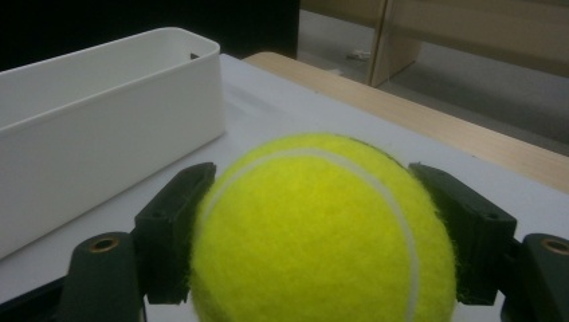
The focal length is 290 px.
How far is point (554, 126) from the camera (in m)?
1.509
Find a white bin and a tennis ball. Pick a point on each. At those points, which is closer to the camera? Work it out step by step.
White bin: pixel (112, 109), depth ≈ 21.7 cm
Tennis ball: pixel (322, 247), depth ≈ 5.2 cm
Depths: 5.2 < 21.7
Closer: tennis ball
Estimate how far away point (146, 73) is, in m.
0.313
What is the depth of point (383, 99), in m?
0.421
